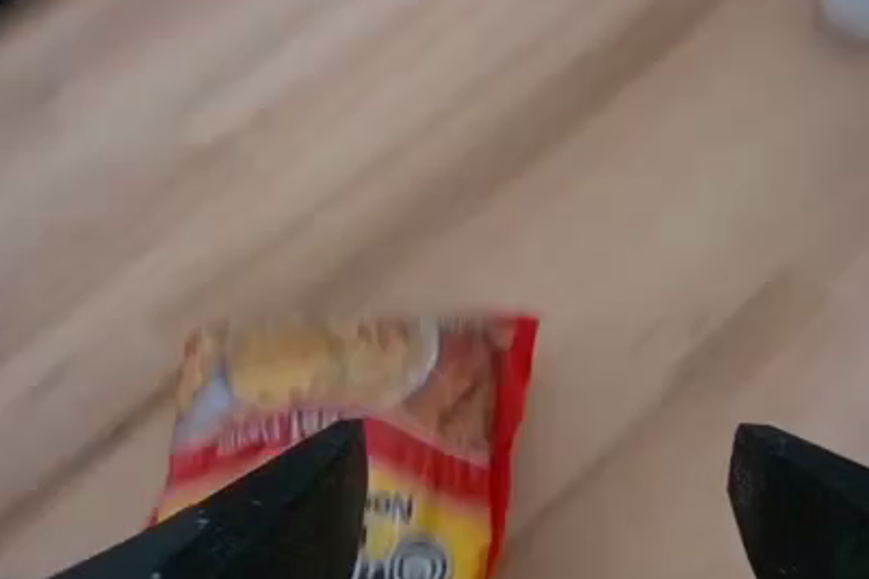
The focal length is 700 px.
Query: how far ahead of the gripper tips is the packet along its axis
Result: Approximately 5.6 inches
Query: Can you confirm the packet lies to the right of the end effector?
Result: No
